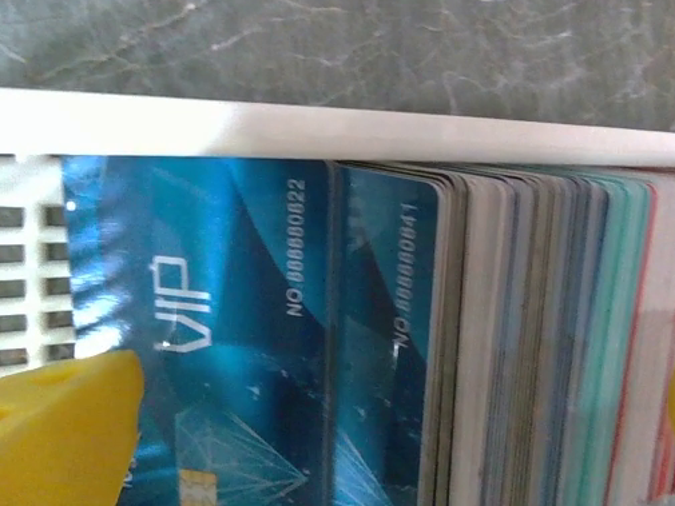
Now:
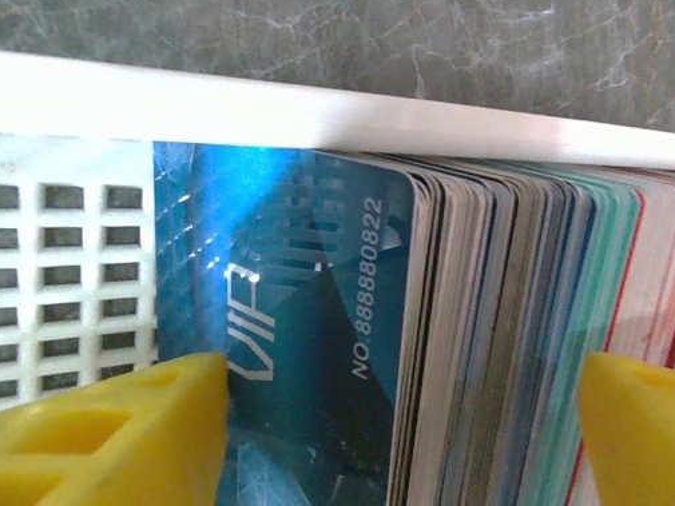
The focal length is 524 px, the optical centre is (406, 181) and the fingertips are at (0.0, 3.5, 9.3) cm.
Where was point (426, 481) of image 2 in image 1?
[472, 440]
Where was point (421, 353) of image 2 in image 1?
[456, 327]
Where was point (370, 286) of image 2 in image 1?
[409, 272]
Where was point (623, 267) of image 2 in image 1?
[642, 254]
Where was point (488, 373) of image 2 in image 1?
[522, 345]
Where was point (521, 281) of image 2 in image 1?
[546, 264]
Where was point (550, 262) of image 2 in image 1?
[571, 248]
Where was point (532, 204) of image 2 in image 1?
[550, 197]
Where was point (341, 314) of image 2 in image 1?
[384, 294]
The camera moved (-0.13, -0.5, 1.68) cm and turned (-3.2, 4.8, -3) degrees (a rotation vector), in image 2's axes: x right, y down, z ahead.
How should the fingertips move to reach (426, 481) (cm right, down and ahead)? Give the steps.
Same point in image 1: (472, 440)
Lens distortion: small
Without the rotation = (472, 440) rotated by (3.2, -4.8, 3) degrees = (414, 405)
Disparity in y = 405 - 481 = -76 px
Pixels from centre = 405 - 181 = 224 px
Depth = (focal length * move down - pixels from centre * move ahead) / disparity = (524 * (-0.5) - 224 * 1.68) / (-76) = (-262 - 376.32) / (-76) = -638.32 / (-76) = 8.4 cm
Right of the camera = (x - centre x) * depth / focal length = (426 - 406) * 8.4 / 524 = 0.3 cm
Down from the camera = (y - centre y) * depth / focal length = (481 - 181) * 8.4 / 524 = 4.8 cm
Offset = (right, down, depth) - fingertips = (0.3, 4.8, 8.4) - (0.0, 3.5, 9.3) = (0.3, 1.3, -0.9) cm
Between the fingers? yes
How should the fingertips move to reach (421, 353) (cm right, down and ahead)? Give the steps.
Same point in image 1: (456, 327)
Lens distortion: small
Without the rotation = (456, 327) rotated by (3.2, -4.8, 3) degrees = (405, 297)
Disparity in y = 297 - 353 = -56 px
Pixels from centre = 297 - 181 = 116 px
Depth = (focal length * move down - pixels from centre * move ahead) / disparity = (524 * (-0.5) - 116 * 1.68) / (-56) = (-262 - 194.88) / (-56) = -456.88 / (-56) = 8.2 cm
Right of the camera = (x - centre x) * depth / focal length = (421 - 406) * 8.2 / 524 = 0.2 cm
Down from the camera = (y - centre y) * depth / focal length = (353 - 181) * 8.2 / 524 = 2.7 cm
Offset = (right, down, depth) - fingertips = (0.2, 2.7, 8.2) - (0.0, 3.5, 9.3) = (0.2, -0.8, -1.1) cm
Between the fingers? maybe
